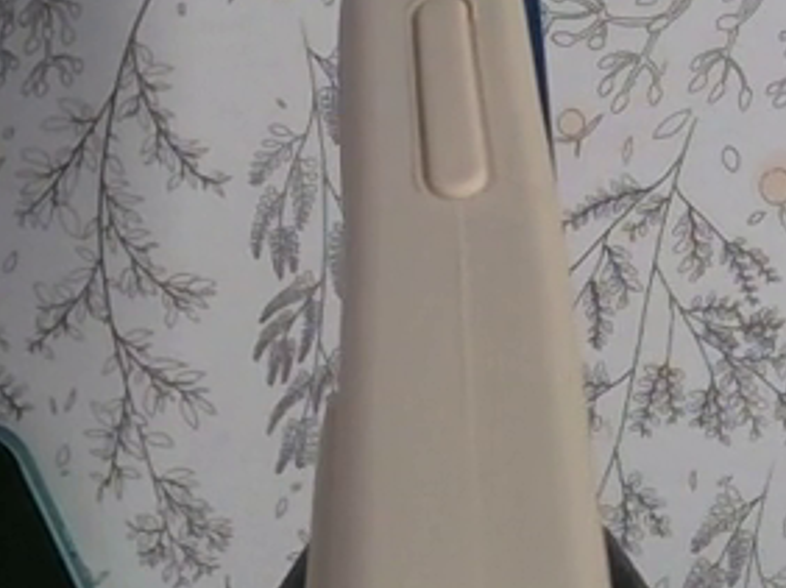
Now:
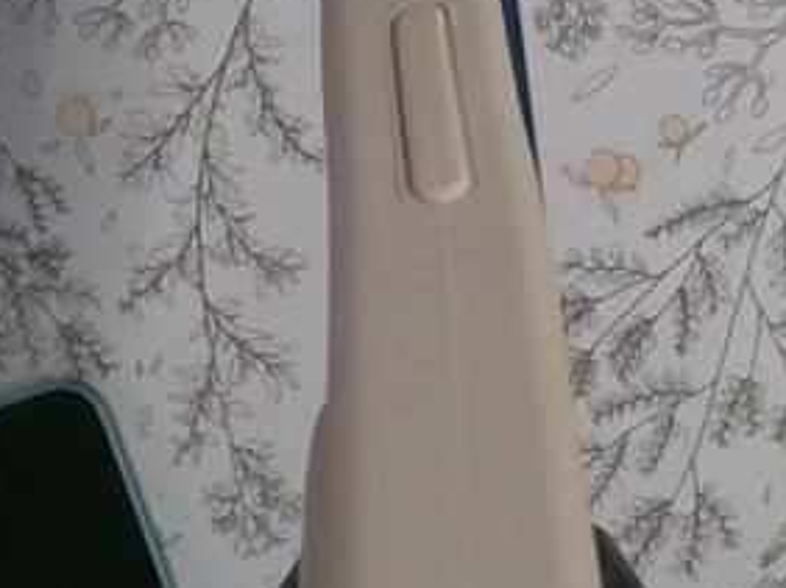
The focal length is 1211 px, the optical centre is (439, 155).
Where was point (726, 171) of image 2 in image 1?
[626, 160]
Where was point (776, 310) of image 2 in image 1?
[687, 295]
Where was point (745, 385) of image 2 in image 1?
[662, 373]
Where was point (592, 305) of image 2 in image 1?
hidden
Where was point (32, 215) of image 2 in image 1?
out of view
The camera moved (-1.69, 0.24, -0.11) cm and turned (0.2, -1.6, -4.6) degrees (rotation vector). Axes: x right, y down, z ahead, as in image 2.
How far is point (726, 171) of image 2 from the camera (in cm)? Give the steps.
Same point in image 1: (626, 160)
Lens distortion: small
With the camera's turn undone = (626, 160) rotated by (-0.2, 1.6, 4.6) degrees = (660, 181)
Shift in x = 660 - 726 = -66 px
Pixels from centre = 660 - 439 = 221 px
Depth = (focal length * move right - pixels from centre * move ahead) / shift = (1211 * (-1.69) - 221 * (-0.11)) / (-66) = (-2046.59 - (-24.31)) / (-66) = -2022.28 / (-66) = 30.6 cm
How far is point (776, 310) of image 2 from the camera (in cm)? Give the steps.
Same point in image 1: (687, 295)
Lens distortion: small
With the camera's turn undone = (687, 295) rotated by (-0.2, 1.6, 4.6) degrees = (710, 321)
Shift in x = 710 - 776 = -66 px
Pixels from centre = 710 - 439 = 271 px
Depth = (focal length * move right - pixels from centre * move ahead) / shift = (1211 * (-1.69) - 271 * (-0.11)) / (-66) = (-2046.59 - (-29.81)) / (-66) = -2016.78 / (-66) = 30.6 cm
